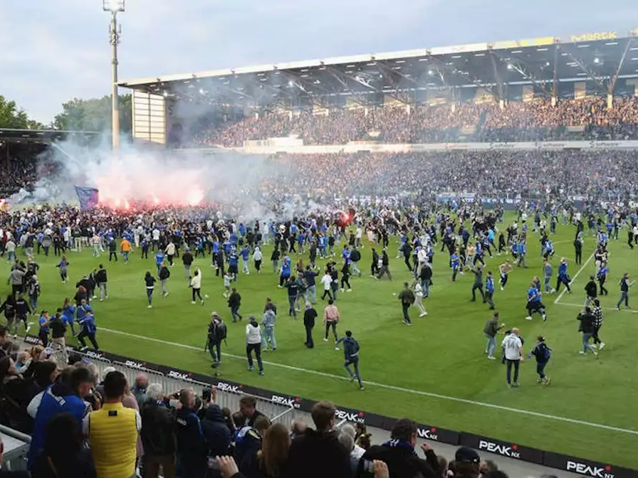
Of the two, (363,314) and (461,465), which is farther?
(363,314)

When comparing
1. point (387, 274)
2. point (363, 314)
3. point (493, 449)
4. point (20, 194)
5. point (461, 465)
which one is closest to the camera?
point (461, 465)

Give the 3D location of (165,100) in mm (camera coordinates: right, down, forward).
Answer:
(-16307, -14717, 68500)

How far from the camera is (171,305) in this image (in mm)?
21008

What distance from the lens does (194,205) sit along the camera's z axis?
46.6 m

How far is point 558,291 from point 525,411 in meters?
11.2

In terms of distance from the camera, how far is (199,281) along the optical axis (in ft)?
68.6

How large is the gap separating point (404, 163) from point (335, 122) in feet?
34.5

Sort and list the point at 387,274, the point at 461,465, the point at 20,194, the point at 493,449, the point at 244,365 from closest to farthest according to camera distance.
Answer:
1. the point at 461,465
2. the point at 493,449
3. the point at 244,365
4. the point at 387,274
5. the point at 20,194

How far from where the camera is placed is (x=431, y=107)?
65256 mm

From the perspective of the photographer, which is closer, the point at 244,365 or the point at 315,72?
the point at 244,365

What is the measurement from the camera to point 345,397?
13.4 meters

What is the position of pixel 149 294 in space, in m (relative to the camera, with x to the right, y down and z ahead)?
(-5.45, 1.77, 20.65)

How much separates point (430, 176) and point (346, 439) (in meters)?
53.9

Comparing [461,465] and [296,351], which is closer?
[461,465]

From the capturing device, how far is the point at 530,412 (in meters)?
12.8

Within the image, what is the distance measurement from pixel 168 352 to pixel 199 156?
52.3 metres

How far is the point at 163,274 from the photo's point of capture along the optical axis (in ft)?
70.0

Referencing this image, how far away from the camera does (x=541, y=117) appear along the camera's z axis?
58776 mm

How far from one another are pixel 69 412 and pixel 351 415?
25.3ft

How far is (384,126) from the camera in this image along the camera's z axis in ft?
215

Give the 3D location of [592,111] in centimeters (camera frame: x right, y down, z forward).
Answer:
(2344, -1101, 5798)

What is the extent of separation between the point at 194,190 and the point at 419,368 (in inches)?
1632
